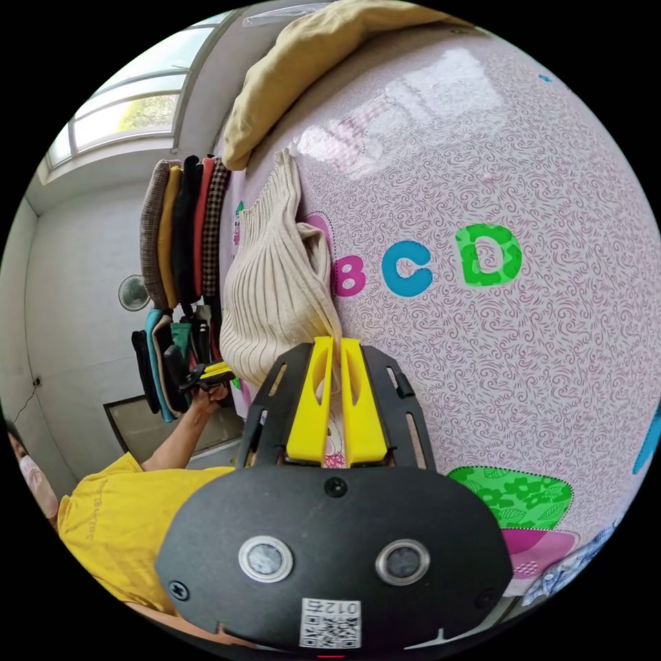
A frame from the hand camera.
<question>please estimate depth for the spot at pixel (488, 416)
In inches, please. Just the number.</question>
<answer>3.9</answer>
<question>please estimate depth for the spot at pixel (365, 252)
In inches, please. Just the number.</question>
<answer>6.2</answer>
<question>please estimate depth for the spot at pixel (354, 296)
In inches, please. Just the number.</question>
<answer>6.9</answer>
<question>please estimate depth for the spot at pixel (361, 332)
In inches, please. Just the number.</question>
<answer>6.9</answer>
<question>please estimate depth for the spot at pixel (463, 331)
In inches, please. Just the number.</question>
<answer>4.3</answer>
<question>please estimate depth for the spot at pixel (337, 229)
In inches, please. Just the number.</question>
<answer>6.9</answer>
